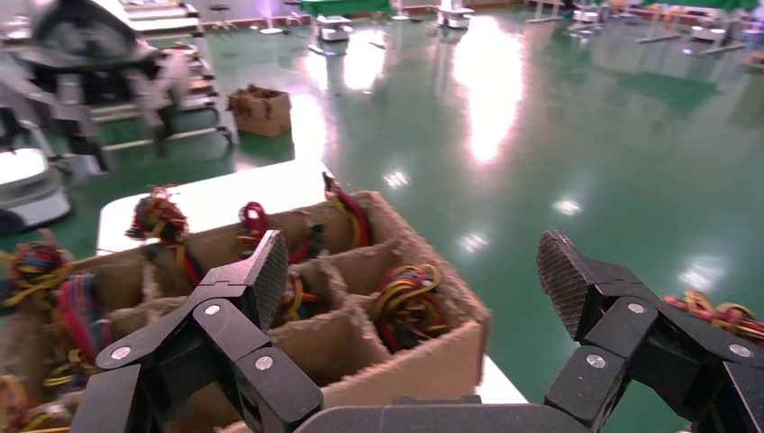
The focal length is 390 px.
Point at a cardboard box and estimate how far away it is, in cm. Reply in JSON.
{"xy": [259, 104], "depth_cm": 289.1}
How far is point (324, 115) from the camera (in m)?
3.504
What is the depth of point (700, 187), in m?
2.673
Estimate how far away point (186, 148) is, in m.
2.933
